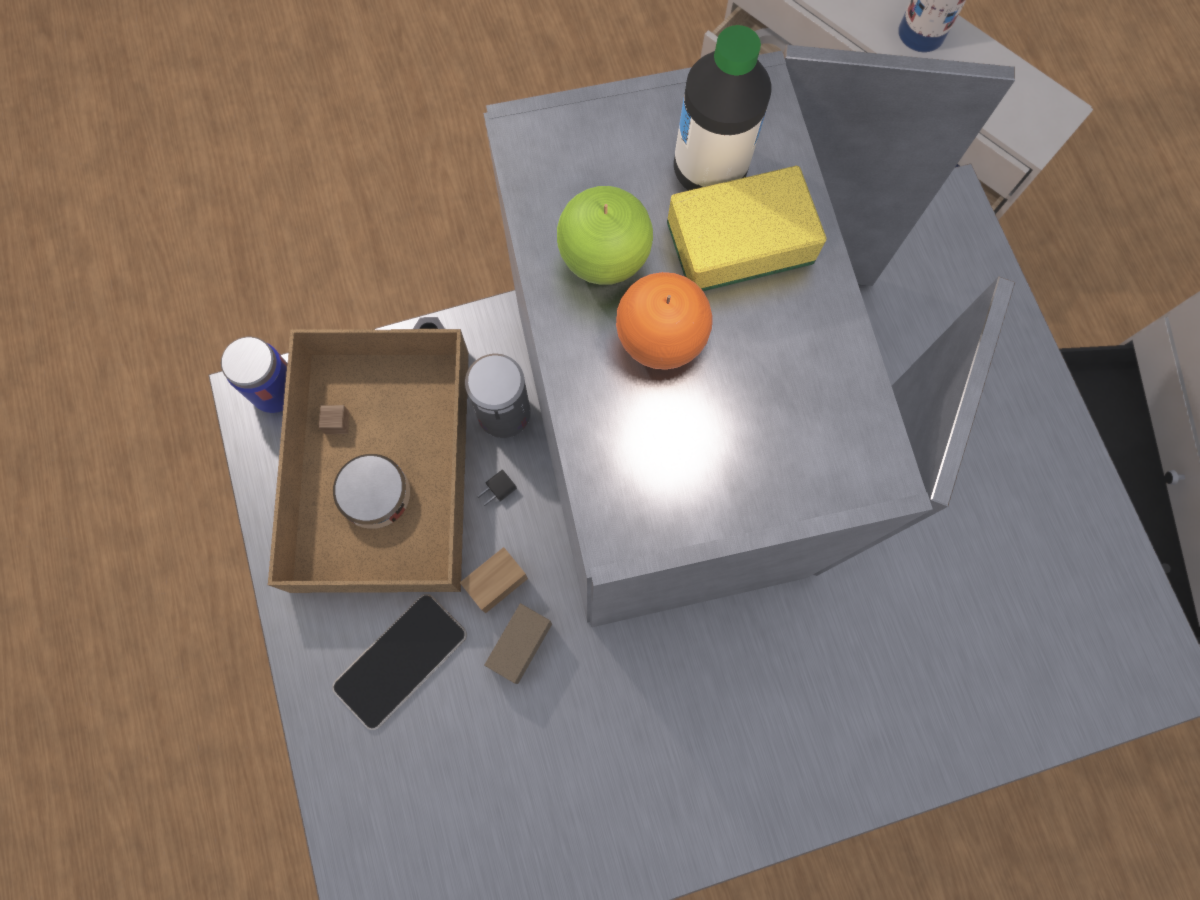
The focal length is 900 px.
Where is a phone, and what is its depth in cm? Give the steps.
Pixel: (399, 661)
Edge pixels: (350, 710), (448, 612)
Size in the image = sqrt((448 - 350)^2 + (710 - 612)^2) = 139 px
Actual size ≈ 15.1 cm
Distance = focal length * actual size / size in the image = 900 * 15.1 / 139 = 97.8 cm
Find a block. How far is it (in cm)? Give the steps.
Pixel: (494, 580)
Edge pixels: (472, 598), (516, 562)
Size in the image = sqrt((516 - 472)^2 + (598 - 562)^2) = 57 px
Actual size ≈ 6.3 cm
Distance = focal length * actual size / size in the image = 900 * 6.3 / 57 = 99.5 cm
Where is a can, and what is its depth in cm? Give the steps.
Pixel: (498, 395)
Edge pixels: (472, 404), (525, 387)
Size in the image = sqrt((525 - 472)^2 + (404 - 387)^2) = 56 px
Actual size ≈ 6.2 cm
Distance = focal length * actual size / size in the image = 900 * 6.2 / 56 = 99.6 cm
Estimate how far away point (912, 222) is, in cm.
101.1
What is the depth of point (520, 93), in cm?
223.9
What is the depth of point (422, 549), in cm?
106.8
